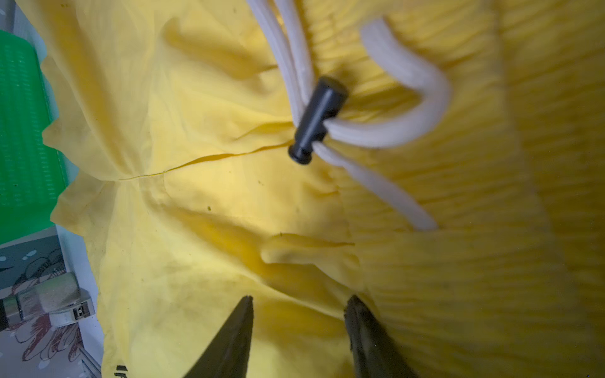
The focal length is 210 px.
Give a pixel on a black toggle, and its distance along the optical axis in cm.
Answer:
(314, 120), 7.1 cm

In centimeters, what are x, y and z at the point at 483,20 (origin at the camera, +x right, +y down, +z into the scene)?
(4.5, -3.8, 5.2)

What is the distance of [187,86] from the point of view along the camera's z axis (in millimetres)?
109

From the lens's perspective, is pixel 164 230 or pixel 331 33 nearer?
pixel 331 33

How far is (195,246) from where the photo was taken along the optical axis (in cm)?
13.6

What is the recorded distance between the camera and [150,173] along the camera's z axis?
16.9cm

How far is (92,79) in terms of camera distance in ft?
0.659

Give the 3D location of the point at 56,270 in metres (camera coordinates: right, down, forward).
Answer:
(-0.627, 0.202, 0.542)

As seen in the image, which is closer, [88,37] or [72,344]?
[88,37]

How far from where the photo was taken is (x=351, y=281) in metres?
0.089

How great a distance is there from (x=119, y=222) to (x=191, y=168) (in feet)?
0.532

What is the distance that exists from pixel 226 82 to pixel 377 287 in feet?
0.335

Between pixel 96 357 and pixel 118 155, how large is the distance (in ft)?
1.724

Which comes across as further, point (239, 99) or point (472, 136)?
point (239, 99)

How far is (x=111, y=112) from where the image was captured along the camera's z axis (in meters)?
0.196

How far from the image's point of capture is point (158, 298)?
7.16 inches

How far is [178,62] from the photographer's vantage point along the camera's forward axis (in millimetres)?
108

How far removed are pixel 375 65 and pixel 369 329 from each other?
81mm
